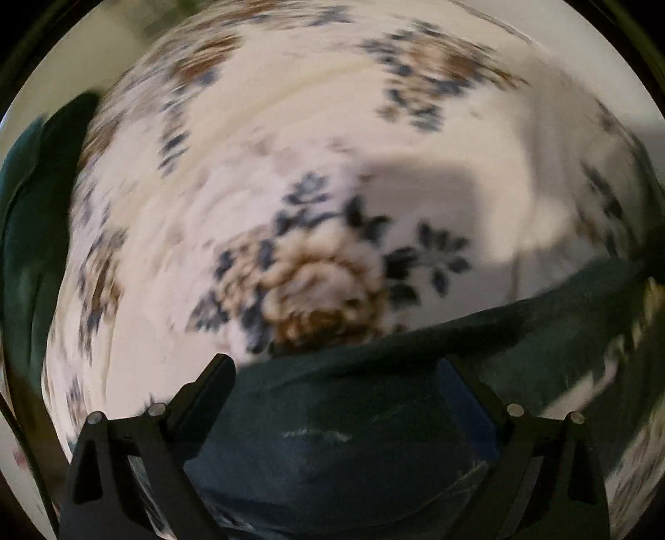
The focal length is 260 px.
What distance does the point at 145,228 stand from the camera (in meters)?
0.245

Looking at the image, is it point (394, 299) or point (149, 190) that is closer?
point (394, 299)

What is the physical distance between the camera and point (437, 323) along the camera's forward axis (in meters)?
0.169

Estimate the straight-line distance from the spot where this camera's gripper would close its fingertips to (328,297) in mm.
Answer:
61

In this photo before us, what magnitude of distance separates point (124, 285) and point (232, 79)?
1.044 ft

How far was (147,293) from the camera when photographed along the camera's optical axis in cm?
22.5

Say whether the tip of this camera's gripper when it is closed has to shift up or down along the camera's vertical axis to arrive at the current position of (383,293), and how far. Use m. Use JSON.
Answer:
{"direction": "up", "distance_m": 0.026}

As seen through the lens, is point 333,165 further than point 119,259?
No

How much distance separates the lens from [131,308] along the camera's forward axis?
9.06 inches

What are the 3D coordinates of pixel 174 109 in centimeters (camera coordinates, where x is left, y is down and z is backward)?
(26.0, -27.5, -27.3)

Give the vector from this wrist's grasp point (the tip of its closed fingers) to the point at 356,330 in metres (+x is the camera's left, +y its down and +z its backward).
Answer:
(-0.014, 0.000, -0.048)

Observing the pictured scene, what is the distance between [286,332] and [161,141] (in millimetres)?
342

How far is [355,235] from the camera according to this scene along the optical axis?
0.191 m

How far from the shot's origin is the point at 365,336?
17.7 centimetres

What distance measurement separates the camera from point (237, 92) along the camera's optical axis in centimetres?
24.7

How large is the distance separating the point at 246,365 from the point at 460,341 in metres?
0.163

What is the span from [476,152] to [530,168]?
0.193 feet

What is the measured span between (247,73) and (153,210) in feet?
0.751

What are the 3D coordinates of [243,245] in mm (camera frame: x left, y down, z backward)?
(81, -31, -208)

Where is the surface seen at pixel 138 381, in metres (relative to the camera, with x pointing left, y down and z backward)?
(0.229, 0.114, -0.209)

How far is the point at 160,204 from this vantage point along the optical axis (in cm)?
24.3

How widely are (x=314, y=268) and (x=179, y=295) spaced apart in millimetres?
139

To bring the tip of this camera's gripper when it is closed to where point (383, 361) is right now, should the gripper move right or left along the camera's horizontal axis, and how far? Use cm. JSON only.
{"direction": "right", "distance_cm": 3.2}

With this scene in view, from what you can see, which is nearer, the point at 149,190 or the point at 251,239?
the point at 251,239

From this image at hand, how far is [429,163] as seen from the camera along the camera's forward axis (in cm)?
18.8
